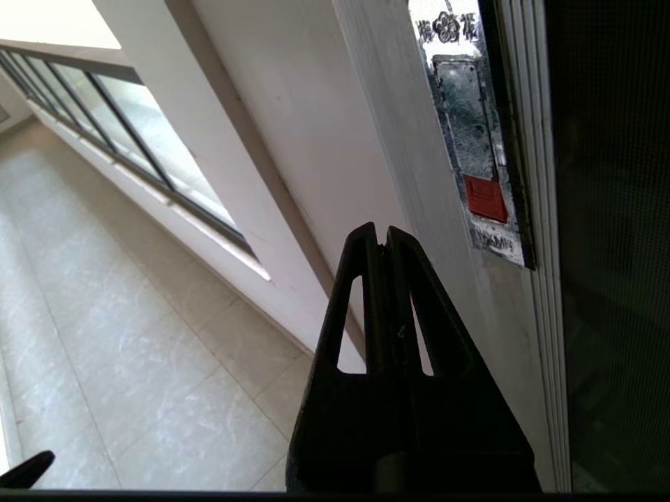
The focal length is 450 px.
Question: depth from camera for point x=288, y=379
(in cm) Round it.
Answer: 191 cm

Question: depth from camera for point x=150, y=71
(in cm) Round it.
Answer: 102 cm

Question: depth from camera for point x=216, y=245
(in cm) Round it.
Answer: 200 cm

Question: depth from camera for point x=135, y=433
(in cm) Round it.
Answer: 205 cm

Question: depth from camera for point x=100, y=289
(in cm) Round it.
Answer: 306 cm

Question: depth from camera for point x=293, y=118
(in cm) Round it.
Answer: 72 cm

